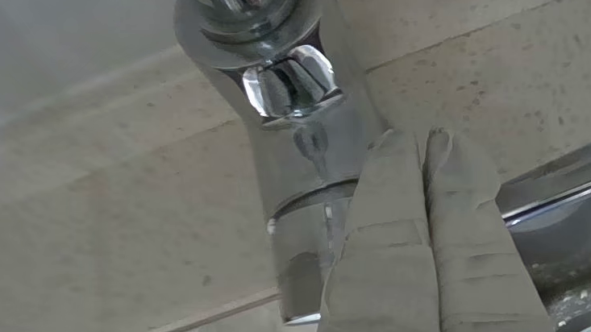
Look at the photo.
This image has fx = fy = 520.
I'm wondering how far the surface at column 218, row 56 is from the surface at column 27, row 126. Answer in m. Format: JSON
Answer: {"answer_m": 0.168}
Tell me how far into the scene the surface at column 506, row 105 sits, measured from the camera. Answer in m. Format: JSON
Answer: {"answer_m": 0.231}
Tell me the distance from the camera to the surface at column 218, row 56. Answer in m. Format: JSON
Answer: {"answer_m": 0.152}
depth from camera for the surface at column 296, row 103
Answer in m. Format: JSON
Answer: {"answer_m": 0.164}
